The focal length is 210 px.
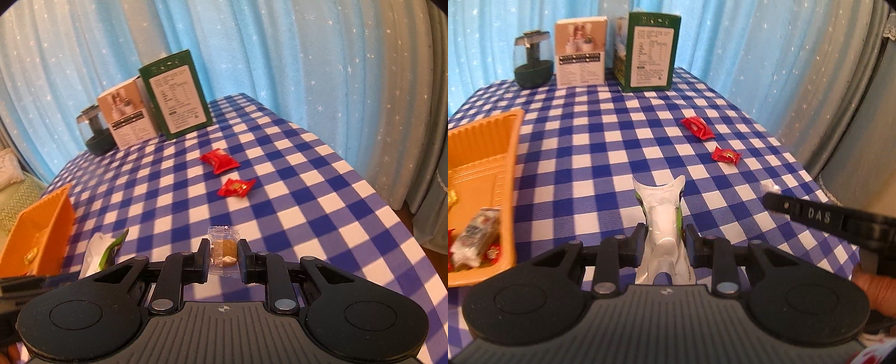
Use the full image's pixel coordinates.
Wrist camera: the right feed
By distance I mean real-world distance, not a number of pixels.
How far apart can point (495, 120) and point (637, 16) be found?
0.348 meters

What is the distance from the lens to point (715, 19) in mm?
646

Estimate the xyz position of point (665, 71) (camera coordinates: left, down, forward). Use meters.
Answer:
(0.003, -0.263, 0.473)

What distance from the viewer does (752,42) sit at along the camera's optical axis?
0.676 m

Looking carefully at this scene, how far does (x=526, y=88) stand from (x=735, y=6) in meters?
0.789

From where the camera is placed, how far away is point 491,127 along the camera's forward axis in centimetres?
24.3

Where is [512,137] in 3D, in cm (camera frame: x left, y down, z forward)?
(20.4, -5.3, 21.8)

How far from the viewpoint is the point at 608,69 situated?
592 millimetres

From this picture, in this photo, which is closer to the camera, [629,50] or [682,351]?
[682,351]

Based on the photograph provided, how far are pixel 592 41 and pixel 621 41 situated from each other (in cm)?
8.5

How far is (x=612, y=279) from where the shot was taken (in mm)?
64

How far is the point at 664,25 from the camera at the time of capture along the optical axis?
0.382 meters

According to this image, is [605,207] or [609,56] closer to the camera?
[605,207]

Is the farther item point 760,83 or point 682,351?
point 760,83

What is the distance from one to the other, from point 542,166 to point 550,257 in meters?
0.247

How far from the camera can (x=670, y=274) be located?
126 millimetres

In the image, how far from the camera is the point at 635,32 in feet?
1.225

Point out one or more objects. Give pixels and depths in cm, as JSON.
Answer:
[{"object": "white-and-green packet", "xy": [662, 223], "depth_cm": 14.6}]
